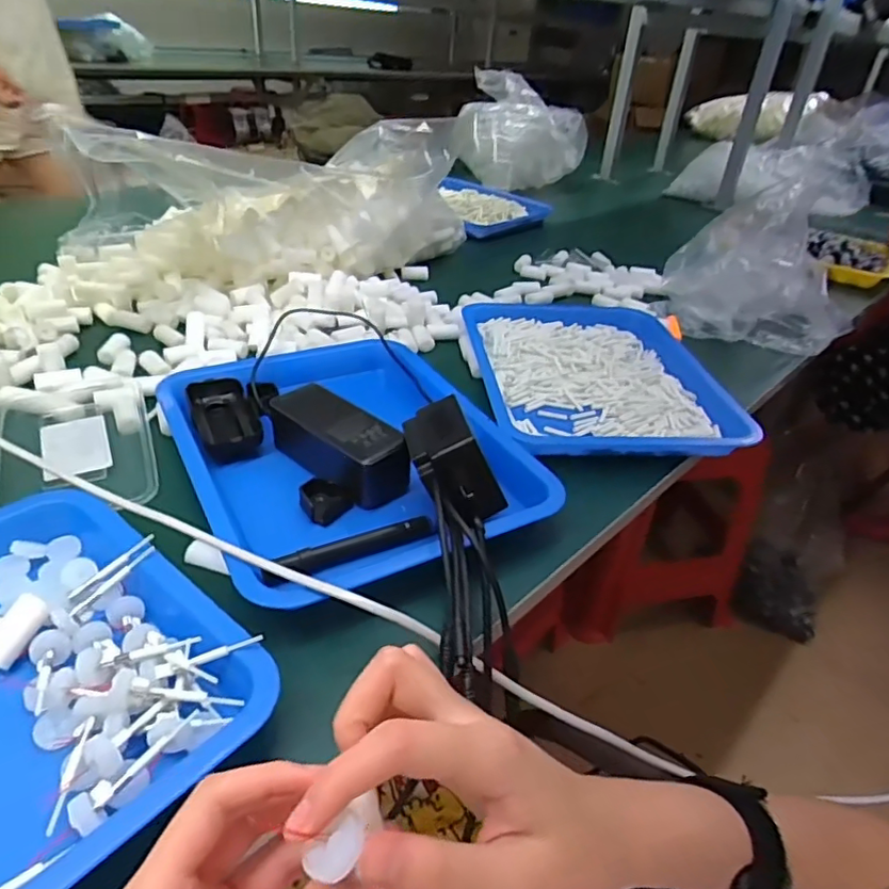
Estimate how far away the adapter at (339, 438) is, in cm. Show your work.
Edge pixels: (271, 398), (407, 490)
Real size ~ 13.9 cm
Apparent size = sqrt((407 - 271)**2 + (490 - 398)**2) = 164 px
Focal length ~ 620 px
Depth = focal length * real size / apparent size = 620 * 13.9 / 164 = 52.5 cm
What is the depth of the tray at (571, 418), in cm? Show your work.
Edge pixels: (498, 422), (758, 424)
Real size ~ 29.4 cm
Apparent size = sqrt((758 - 498)**2 + (424 - 422)**2) = 260 px
Depth = focal length * real size / apparent size = 620 * 29.4 / 260 = 70.1 cm
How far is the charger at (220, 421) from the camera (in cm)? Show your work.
Edge pixels: (213, 379), (235, 462)
Real size ~ 7.8 cm
Apparent size = sqrt((235 - 213)**2 + (462 - 379)**2) = 86 px
Depth = focal length * real size / apparent size = 620 * 7.8 / 86 = 56.2 cm
